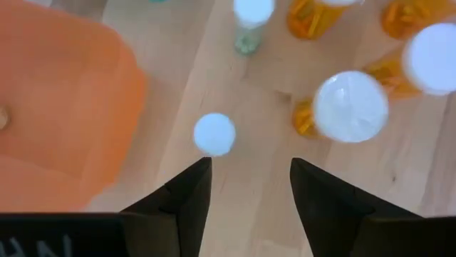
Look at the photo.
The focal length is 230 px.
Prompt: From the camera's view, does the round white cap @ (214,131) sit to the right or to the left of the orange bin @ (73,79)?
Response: Right

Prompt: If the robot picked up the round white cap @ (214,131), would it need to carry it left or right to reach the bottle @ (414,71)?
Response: Right

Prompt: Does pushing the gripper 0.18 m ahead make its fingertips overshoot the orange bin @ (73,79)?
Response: Yes

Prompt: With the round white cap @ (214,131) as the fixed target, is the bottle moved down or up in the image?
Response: Down

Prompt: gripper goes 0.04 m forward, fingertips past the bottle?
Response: No

